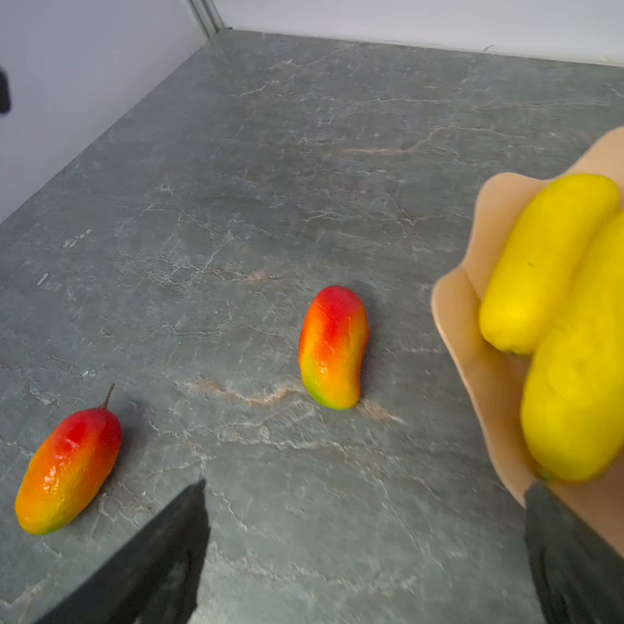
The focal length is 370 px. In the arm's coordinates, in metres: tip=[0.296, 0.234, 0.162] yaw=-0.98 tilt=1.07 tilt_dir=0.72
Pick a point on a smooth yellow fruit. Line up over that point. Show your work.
Smooth yellow fruit: pixel (605, 350)
Going straight down, the gripper lands at: (418, 534)
Error right in the image ≈ 0.090 m
Error up in the image ≈ 0.055 m
Image right, in the arm's axes = (cos(yaw), sin(yaw)) = (cos(-0.98), sin(-0.98)) = (0.557, -0.830)
Image up, in the arm's axes = (-sin(yaw), cos(yaw)) = (0.830, 0.557)
Move = error right * image right + error up * image up = 0.090 * (0.557, -0.830) + 0.055 * (0.830, 0.557) = (0.096, -0.044) m
Goal = tip + move = (0.296, 0.234) + (0.096, -0.044) = (0.392, 0.190) m
Distance to move = sqrt(0.096^2 + (-0.044)^2) = 0.106 m
Lined up before the move (within 0.02 m)? 0.106 >= 0.02, so no
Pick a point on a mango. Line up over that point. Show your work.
Mango: pixel (335, 332)
Going straight down, the gripper lands at: (418, 534)
Error right in the image ≈ -0.042 m
Error up in the image ≈ 0.108 m
Image right, in the arm's axes = (cos(yaw), sin(yaw)) = (cos(-0.98), sin(-0.98)) = (0.557, -0.830)
Image up, in the arm's axes = (-sin(yaw), cos(yaw)) = (0.830, 0.557)
Move = error right * image right + error up * image up = -0.042 * (0.557, -0.830) + 0.108 * (0.830, 0.557) = (0.066, 0.095) m
Goal = tip + move = (0.296, 0.234) + (0.066, 0.095) = (0.362, 0.329) m
Distance to move = sqrt(0.066^2 + 0.095^2) = 0.116 m
Lined up before the move (within 0.02 m)? 0.116 >= 0.02, so no
